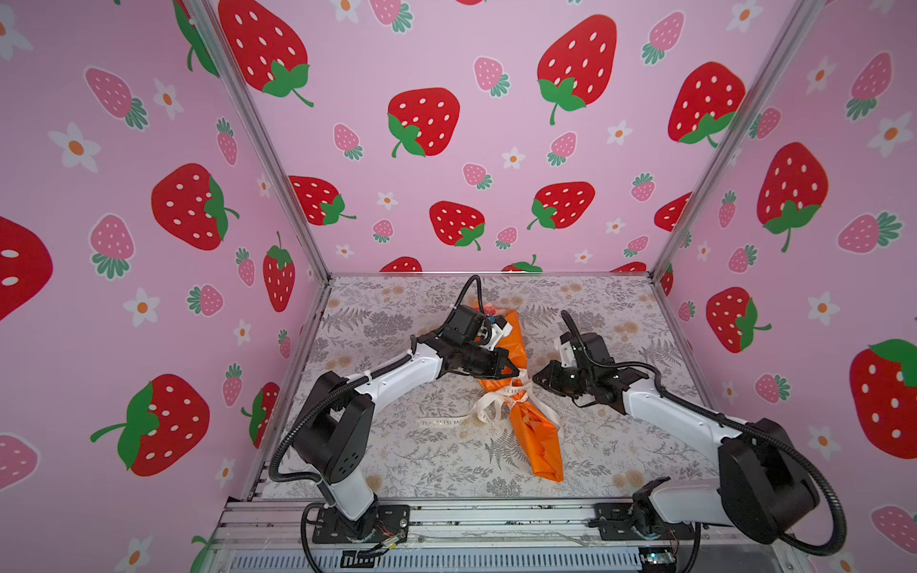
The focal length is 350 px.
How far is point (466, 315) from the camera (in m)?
0.712
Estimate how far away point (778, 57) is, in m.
0.755
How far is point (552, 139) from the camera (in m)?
0.921
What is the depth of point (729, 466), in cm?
43.9
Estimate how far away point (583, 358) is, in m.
0.709
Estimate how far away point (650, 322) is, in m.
1.112
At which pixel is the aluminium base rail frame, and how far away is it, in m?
(254, 535), 0.743 m
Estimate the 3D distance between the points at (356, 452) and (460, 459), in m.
0.415
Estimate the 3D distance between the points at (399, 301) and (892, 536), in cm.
117.0
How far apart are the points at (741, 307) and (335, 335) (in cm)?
112.1
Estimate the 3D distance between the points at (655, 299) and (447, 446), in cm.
84.2
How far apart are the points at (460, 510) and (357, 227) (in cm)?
86.3
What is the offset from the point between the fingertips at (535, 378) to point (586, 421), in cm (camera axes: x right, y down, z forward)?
13.9, 11.6, 2.8
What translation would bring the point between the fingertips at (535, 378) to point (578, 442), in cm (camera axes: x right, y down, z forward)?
10.7, 15.6, -0.9
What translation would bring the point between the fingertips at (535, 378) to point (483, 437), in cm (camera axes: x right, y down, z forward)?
-13.0, 14.6, -0.2
